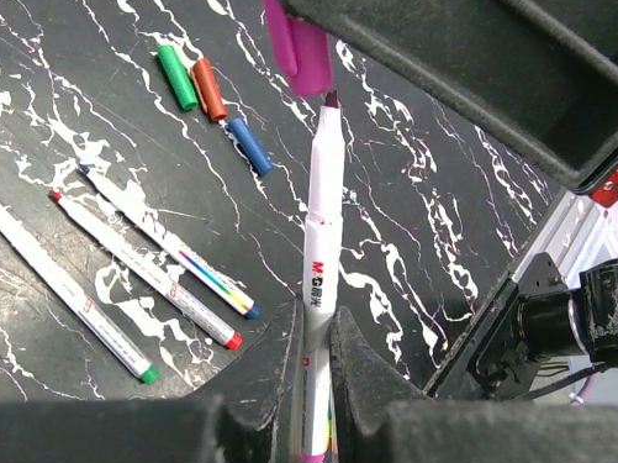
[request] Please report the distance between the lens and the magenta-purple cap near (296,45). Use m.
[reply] 0.105 meters
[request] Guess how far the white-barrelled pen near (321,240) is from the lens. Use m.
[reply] 0.124 meters
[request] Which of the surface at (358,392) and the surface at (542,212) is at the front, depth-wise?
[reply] The surface at (358,392)
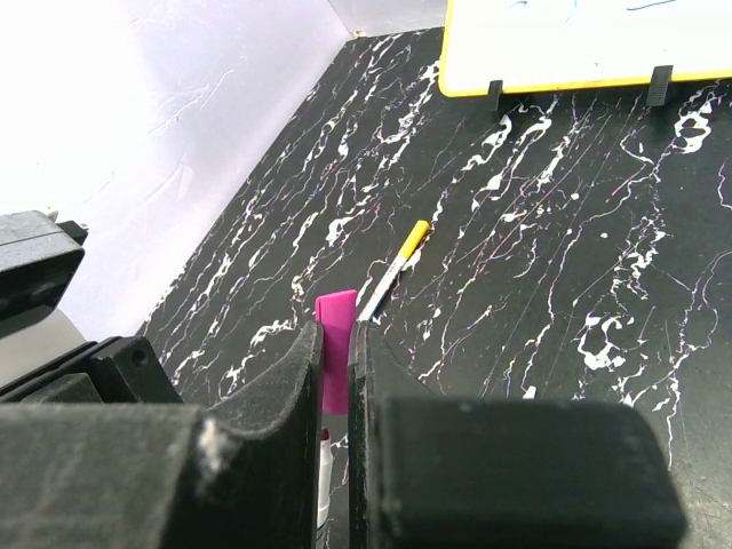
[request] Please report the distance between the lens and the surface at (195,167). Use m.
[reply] 0.681 meters
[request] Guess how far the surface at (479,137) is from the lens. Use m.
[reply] 0.478 meters
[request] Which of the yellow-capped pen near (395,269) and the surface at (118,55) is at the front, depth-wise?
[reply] The yellow-capped pen near (395,269)
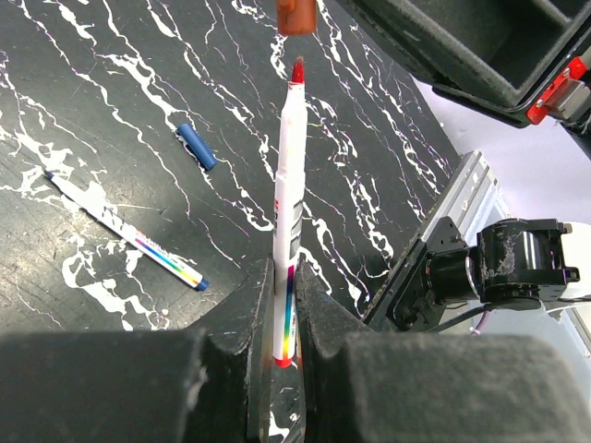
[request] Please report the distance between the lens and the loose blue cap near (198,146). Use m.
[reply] 0.301 meters
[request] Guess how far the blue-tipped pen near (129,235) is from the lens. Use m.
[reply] 0.253 meters
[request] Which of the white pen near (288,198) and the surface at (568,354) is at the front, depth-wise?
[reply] The white pen near (288,198)
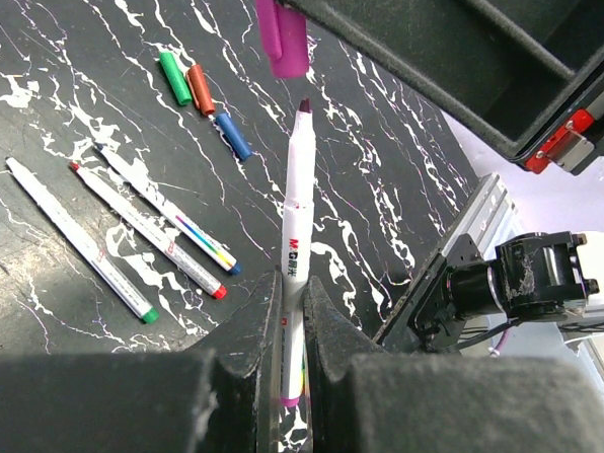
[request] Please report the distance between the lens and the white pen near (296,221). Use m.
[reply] 0.124 meters
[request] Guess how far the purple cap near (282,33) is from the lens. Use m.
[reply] 0.099 meters
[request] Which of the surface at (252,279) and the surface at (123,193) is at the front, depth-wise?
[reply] The surface at (123,193)
